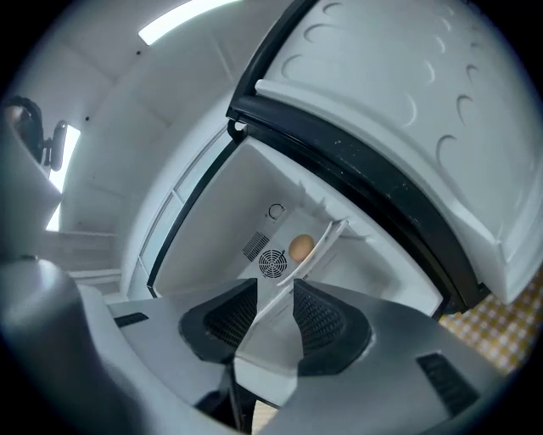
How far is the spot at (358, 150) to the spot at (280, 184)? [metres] 0.19 m
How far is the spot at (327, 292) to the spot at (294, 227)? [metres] 0.28 m
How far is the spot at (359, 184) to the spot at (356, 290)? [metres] 0.34 m
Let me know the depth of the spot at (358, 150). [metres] 0.09 m
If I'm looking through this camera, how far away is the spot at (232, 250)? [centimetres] 38 cm
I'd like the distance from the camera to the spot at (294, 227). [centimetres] 36 cm
